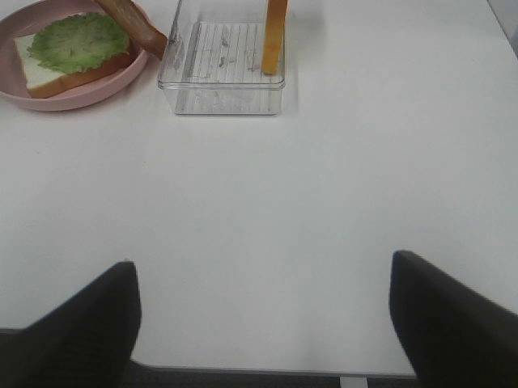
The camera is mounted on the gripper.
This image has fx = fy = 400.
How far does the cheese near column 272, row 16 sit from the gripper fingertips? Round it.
About 14 in from the cheese near column 272, row 16.
